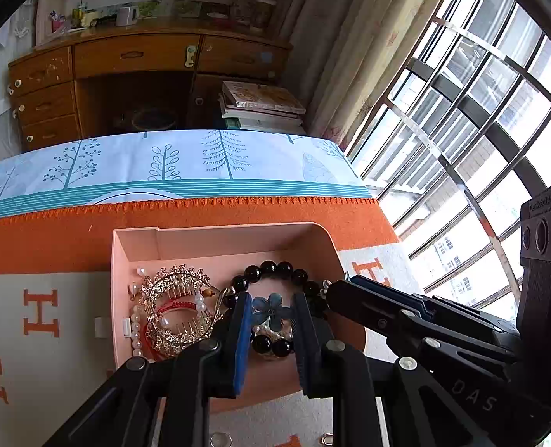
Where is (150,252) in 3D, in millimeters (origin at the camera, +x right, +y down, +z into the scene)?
(-102, 23, 176)

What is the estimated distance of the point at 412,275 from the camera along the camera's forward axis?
0.282m

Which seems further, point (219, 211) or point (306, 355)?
point (219, 211)

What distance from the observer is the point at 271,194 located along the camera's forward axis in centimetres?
28.4

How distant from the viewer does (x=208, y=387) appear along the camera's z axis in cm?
5.9

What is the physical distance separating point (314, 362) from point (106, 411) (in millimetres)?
70

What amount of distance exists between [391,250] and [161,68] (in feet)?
2.994

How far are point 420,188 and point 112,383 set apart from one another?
793mm

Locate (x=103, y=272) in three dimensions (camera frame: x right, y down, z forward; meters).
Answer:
(-0.150, 0.040, 0.165)

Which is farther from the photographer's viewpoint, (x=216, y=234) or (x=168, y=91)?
(x=168, y=91)

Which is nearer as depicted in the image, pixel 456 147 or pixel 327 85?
pixel 456 147

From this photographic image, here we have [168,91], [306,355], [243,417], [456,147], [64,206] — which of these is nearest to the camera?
[306,355]

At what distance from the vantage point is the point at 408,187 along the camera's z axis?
2.245 feet

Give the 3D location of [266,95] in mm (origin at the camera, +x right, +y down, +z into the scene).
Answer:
(-25, -423, 707)

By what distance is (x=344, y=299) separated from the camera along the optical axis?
0.122 meters

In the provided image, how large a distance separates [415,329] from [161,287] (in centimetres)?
17.3

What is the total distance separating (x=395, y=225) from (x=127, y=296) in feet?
2.498

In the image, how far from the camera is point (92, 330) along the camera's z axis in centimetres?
13.4

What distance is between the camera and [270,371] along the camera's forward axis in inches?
6.42

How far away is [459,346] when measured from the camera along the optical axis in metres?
0.068

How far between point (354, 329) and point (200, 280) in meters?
0.128

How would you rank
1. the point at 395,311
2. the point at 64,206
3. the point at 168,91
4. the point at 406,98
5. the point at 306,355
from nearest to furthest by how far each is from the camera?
the point at 306,355 → the point at 395,311 → the point at 64,206 → the point at 406,98 → the point at 168,91

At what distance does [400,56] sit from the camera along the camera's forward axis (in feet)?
1.294
